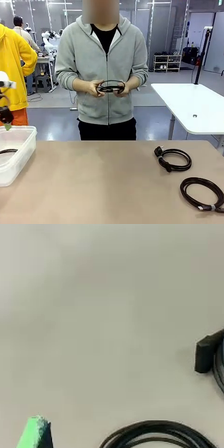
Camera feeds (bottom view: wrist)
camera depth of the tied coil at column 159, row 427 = 42.0 cm
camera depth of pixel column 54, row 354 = 51.9 cm
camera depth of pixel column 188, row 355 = 46.0 cm
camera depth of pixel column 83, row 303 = 54.5 cm
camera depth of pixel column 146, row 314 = 50.5 cm
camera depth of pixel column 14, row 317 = 57.3 cm
